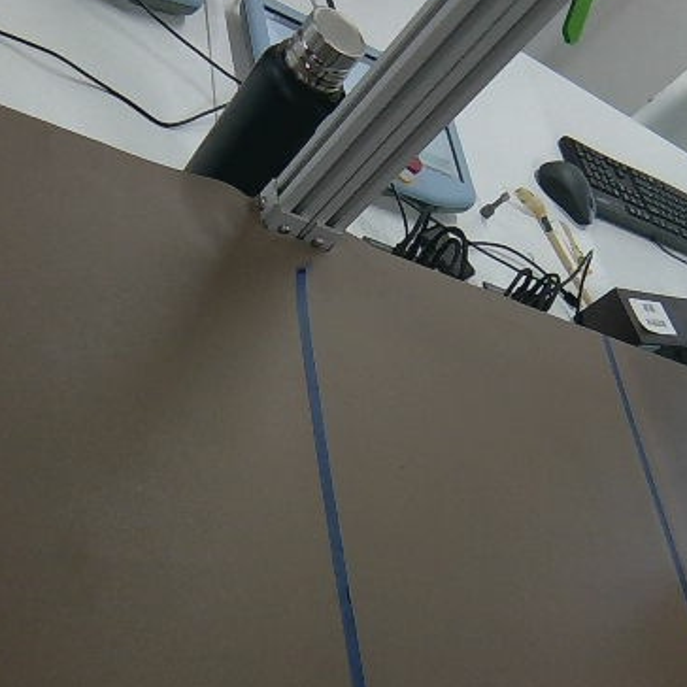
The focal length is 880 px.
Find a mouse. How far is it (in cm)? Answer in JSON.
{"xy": [563, 182], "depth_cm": 123.3}
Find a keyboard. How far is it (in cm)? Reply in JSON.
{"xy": [635, 201], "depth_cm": 137.6}
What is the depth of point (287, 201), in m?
0.65
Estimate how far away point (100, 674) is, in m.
0.44
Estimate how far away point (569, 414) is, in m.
0.81
